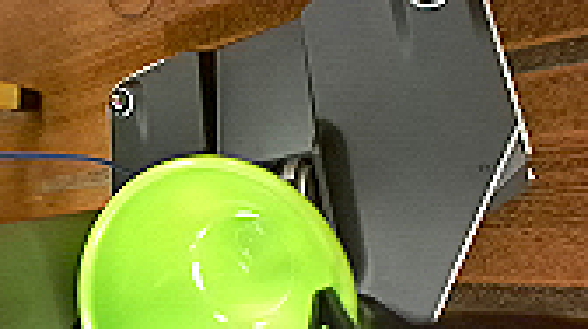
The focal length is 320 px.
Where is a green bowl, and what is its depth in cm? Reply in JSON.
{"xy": [211, 250], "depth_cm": 16.1}
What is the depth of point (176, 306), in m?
0.152
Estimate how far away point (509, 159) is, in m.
0.342
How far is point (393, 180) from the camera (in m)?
0.381
